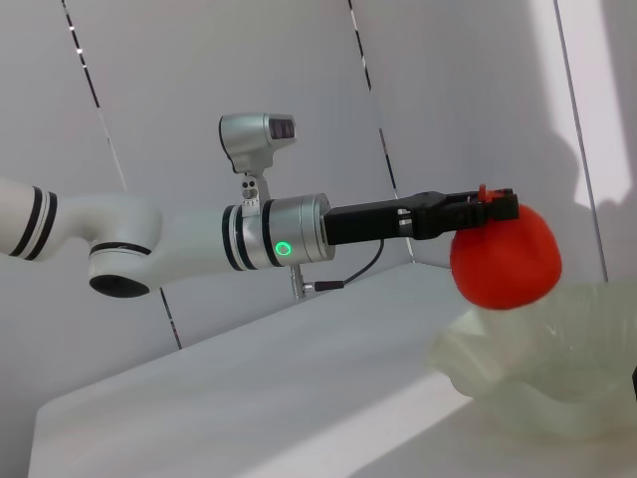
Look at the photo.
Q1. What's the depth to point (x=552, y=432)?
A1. roughly 43.3 cm

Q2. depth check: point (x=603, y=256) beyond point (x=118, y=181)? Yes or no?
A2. no

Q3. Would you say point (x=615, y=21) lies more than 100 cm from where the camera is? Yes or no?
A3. no

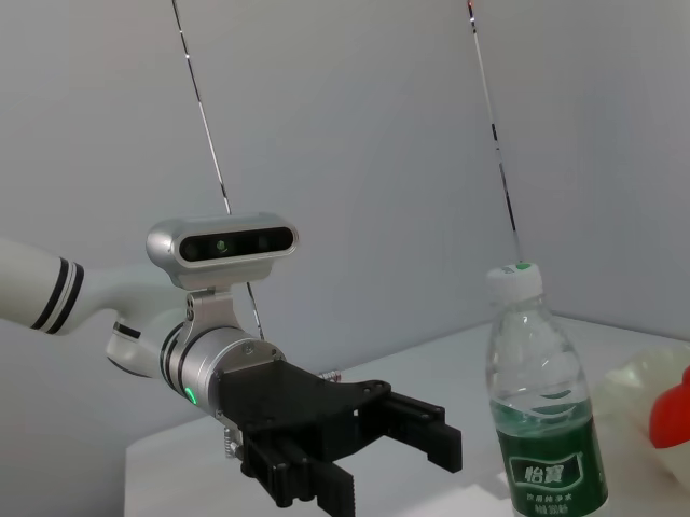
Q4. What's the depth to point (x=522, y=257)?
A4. roughly 98.2 cm

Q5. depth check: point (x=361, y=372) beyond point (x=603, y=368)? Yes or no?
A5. yes

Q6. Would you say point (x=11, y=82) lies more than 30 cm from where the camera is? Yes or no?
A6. yes

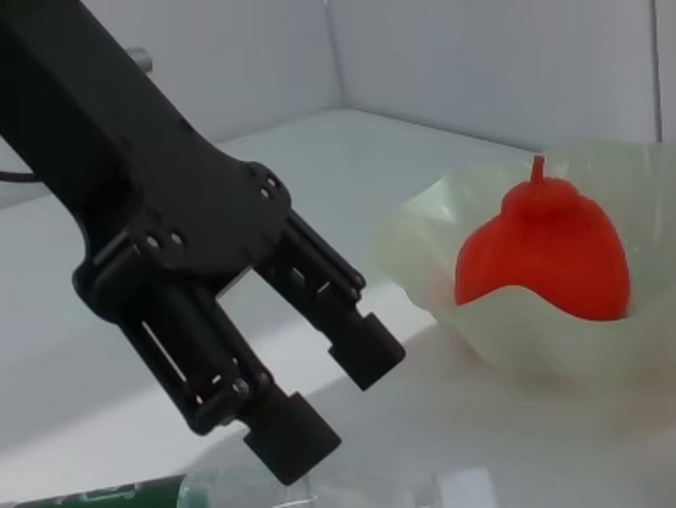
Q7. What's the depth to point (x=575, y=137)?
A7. roughly 74.0 cm

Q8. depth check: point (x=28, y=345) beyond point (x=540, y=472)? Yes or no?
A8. yes

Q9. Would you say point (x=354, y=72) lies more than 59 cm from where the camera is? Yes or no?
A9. yes

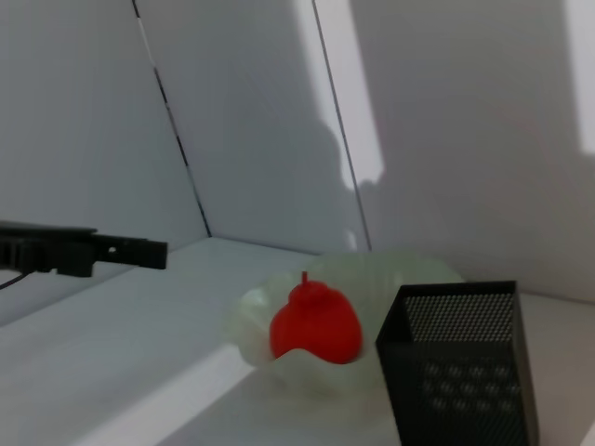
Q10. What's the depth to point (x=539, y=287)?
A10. roughly 53.6 cm

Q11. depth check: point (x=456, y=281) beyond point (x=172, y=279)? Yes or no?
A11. no

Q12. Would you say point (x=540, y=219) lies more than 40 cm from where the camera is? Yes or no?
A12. yes

